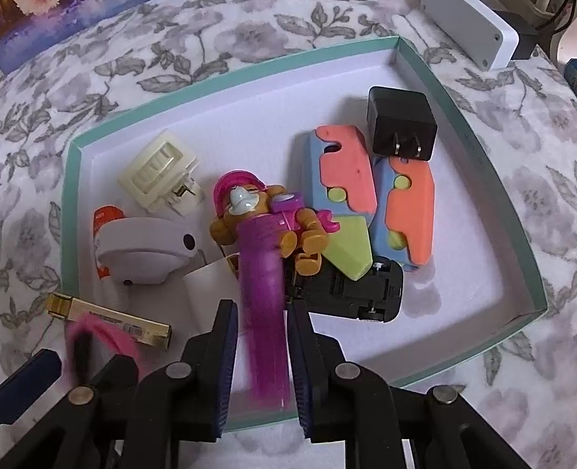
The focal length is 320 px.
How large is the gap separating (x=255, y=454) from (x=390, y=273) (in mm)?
135

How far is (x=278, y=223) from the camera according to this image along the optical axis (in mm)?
144

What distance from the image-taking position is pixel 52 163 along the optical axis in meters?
0.25

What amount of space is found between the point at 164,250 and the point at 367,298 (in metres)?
0.11

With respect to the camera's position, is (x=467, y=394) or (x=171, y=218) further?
(x=171, y=218)

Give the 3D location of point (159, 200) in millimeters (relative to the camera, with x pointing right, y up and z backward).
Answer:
(-83, 22, -198)

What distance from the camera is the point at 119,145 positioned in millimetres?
243

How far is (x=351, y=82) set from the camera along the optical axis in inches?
9.44

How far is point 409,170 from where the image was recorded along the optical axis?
0.19 m

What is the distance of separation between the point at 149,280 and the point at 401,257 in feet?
0.50

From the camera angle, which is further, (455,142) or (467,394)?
(455,142)

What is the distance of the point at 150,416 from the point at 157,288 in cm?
15.3

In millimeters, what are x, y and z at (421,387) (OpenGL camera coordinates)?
(82, -92, -168)

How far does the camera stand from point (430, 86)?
21.2 cm

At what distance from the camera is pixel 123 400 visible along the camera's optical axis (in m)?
0.07

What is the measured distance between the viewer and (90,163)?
239mm

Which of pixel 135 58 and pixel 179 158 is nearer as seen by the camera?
pixel 179 158

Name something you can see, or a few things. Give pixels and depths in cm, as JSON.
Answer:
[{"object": "purple dispenser", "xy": [265, 317], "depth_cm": 12.7}]
